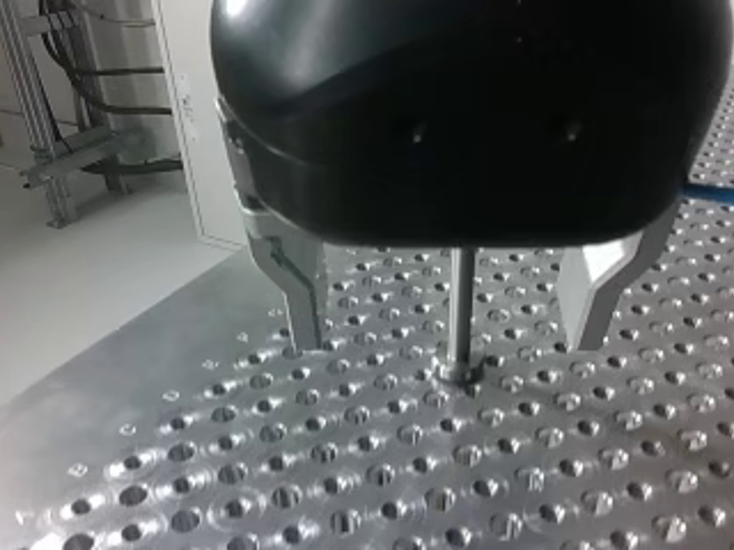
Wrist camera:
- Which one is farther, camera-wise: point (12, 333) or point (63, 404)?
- Point (12, 333)
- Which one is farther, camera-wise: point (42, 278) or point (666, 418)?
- Point (42, 278)
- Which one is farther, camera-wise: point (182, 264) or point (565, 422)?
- Point (182, 264)
